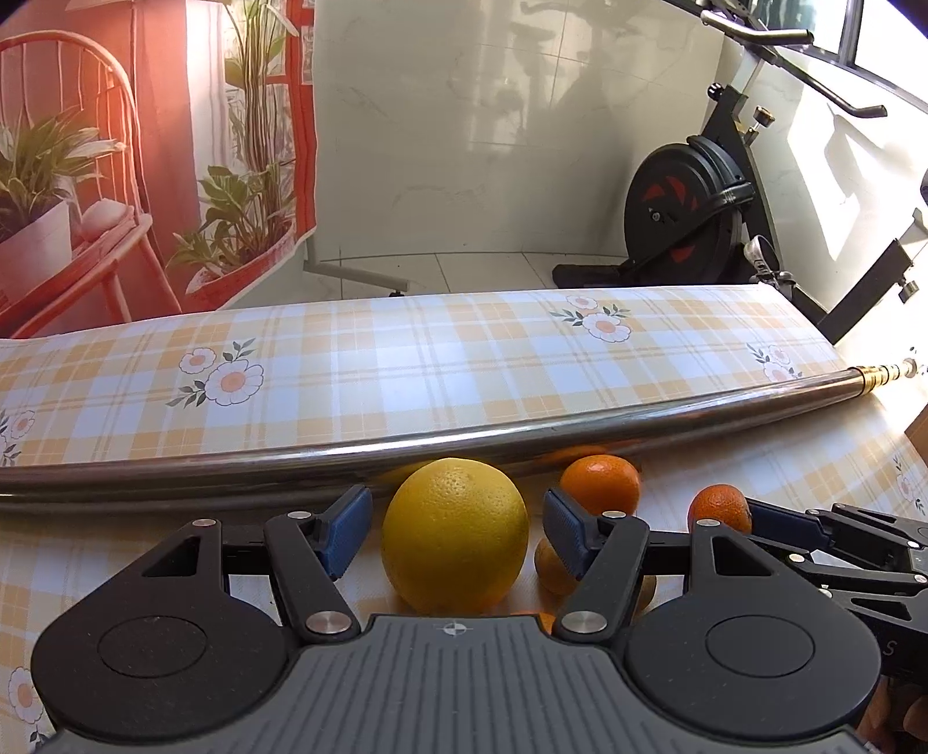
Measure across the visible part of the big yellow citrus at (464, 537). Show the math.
Actual span ≈ 5.4 cm
Edge pixels: (381, 532), (528, 541)
Apparent span = √((528 − 381)² + (541 − 532)²) = 147 px
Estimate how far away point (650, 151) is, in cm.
119.3
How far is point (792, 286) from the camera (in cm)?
63.3
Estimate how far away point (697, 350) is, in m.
0.312
